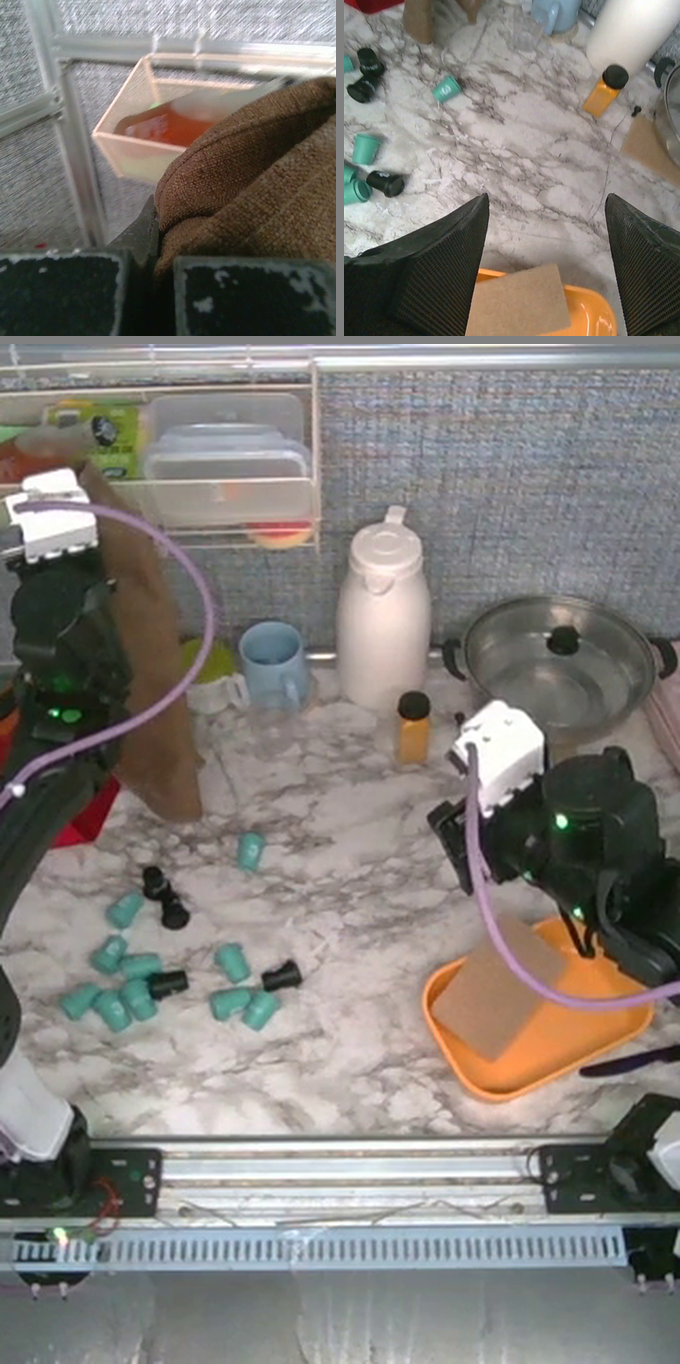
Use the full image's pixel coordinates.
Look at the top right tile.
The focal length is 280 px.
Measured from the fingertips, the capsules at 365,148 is 37.0cm away.
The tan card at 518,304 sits 26.3cm from the gripper's fingertips.
